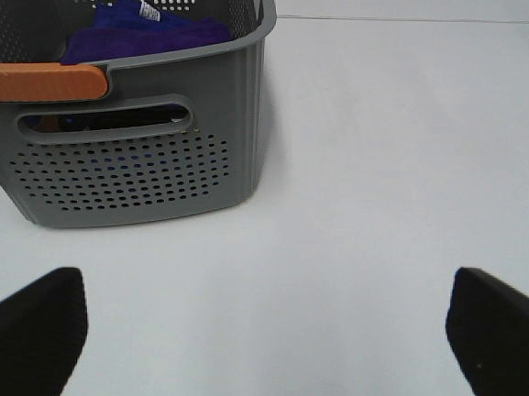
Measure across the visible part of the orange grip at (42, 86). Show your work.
Actual size ~ 2.3 cm
Opposite edges: (42, 63), (43, 101)
Size in the image = sqrt((43 - 42)**2 + (101 - 63)**2) = 38 px
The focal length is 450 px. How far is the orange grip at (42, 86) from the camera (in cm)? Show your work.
Distance from the camera = focal length * actual size / size in the image = 450 * 2.3 / 38 = 27.2 cm
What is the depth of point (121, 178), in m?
0.367
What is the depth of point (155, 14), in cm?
55.0
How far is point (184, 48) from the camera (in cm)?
48.8
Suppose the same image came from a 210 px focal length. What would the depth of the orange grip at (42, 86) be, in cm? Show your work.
Distance from the camera = focal length * actual size / size in the image = 210 * 2.3 / 38 = 12.7 cm
